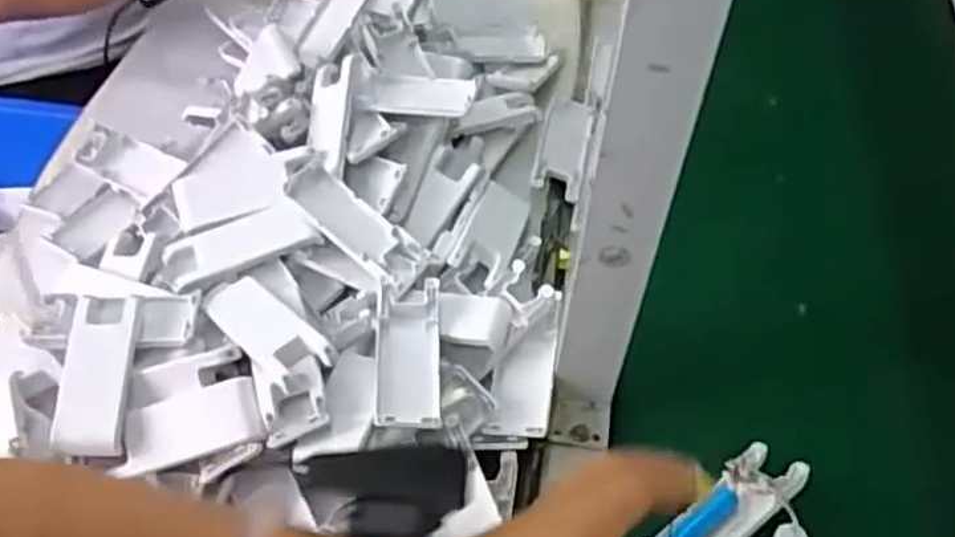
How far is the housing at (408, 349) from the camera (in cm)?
54.5
